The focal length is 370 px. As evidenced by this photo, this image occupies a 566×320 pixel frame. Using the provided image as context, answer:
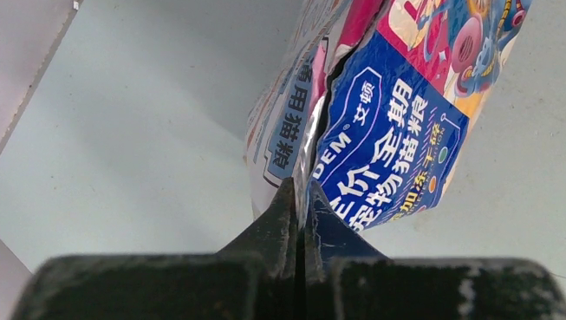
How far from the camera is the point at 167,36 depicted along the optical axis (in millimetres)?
487

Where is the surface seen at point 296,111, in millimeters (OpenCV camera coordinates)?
(6, -19, 148)

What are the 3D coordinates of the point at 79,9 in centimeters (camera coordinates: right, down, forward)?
(-28.9, -21.4, 53.8)

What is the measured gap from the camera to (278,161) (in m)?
0.158

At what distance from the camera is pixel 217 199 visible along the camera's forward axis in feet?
1.518

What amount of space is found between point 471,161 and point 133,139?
16.23 inches

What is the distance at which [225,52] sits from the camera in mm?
458

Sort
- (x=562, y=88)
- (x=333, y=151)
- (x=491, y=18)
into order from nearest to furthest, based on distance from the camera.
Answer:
(x=333, y=151) < (x=491, y=18) < (x=562, y=88)

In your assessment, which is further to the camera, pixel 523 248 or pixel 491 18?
pixel 523 248

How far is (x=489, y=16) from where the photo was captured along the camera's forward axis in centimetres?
20.7

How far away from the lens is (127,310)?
1.30 inches

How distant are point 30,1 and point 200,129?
0.974 feet

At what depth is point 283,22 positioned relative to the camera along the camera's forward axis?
43.2 centimetres

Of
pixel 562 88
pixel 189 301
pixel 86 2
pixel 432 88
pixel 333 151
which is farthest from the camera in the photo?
pixel 86 2

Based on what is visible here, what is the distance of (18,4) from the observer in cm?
50.0

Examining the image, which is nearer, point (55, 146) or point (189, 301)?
point (189, 301)

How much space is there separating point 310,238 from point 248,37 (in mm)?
398

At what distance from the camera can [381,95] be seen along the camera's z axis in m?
0.151

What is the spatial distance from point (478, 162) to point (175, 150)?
0.354m

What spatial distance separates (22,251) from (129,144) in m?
0.242

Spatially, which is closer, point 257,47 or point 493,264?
point 493,264

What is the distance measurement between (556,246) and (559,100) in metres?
0.140

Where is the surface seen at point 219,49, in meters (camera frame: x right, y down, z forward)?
(-0.077, -0.136, 0.460)
